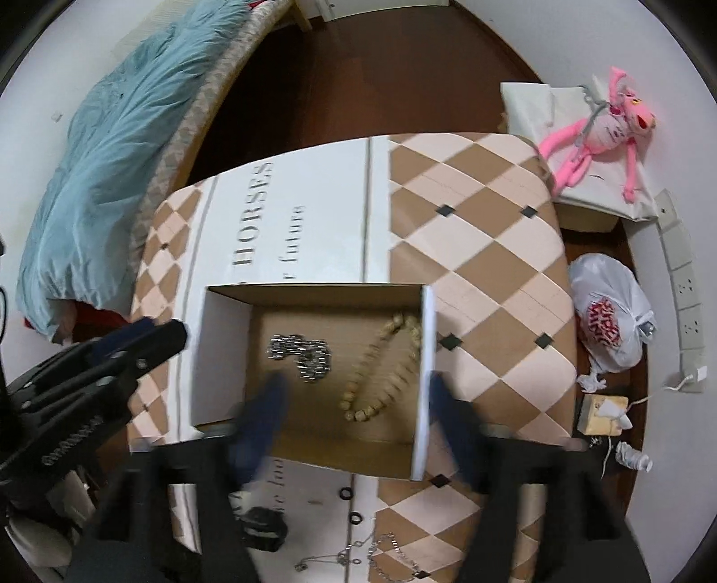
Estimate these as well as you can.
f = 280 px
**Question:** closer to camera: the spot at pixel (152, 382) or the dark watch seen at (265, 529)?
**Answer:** the dark watch seen at (265, 529)

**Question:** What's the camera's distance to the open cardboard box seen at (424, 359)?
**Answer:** approx. 15.1 centimetres

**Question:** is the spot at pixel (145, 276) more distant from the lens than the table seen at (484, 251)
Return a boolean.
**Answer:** true

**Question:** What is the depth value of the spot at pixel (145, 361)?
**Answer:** approx. 10.5 centimetres

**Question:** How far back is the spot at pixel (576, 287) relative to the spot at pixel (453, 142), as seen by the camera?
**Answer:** approx. 24.0 centimetres

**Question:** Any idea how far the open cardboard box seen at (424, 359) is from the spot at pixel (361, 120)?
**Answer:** approx. 101.3 centimetres

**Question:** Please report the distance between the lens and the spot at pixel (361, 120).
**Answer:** approx. 86.6 centimetres

